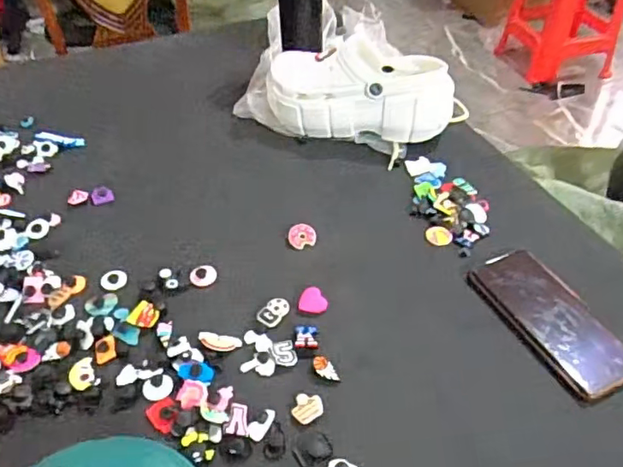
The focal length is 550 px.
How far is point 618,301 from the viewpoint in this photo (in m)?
0.517

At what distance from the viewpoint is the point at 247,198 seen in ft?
2.196

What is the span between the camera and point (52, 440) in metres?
0.444

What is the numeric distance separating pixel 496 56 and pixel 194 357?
2482 mm

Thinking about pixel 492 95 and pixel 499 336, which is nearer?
pixel 499 336

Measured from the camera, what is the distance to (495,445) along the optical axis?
0.462 m

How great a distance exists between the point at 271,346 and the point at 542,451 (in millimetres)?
241

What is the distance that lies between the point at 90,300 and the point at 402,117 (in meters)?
0.423

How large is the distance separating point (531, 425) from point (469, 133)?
15.95 inches

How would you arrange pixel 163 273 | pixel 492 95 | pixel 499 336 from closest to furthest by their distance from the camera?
pixel 499 336 → pixel 163 273 → pixel 492 95

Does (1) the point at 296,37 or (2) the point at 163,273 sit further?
(1) the point at 296,37

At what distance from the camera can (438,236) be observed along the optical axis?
600 mm

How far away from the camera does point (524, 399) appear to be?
47.1 centimetres

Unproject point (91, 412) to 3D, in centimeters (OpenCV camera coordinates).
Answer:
(-18.2, 14.8, 45.9)

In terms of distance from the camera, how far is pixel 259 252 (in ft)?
1.955

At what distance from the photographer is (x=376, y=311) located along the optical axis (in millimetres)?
547

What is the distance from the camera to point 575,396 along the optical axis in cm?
45.8

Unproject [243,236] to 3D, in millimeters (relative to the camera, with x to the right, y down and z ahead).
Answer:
(-76, 3, 621)

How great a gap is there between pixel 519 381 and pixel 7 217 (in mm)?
567

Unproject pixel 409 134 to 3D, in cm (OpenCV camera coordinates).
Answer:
(12.6, -12.7, 71.3)

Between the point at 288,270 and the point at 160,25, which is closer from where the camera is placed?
the point at 288,270

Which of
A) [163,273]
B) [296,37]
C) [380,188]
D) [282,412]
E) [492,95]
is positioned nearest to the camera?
[282,412]

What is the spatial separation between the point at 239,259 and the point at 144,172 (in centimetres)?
20.6
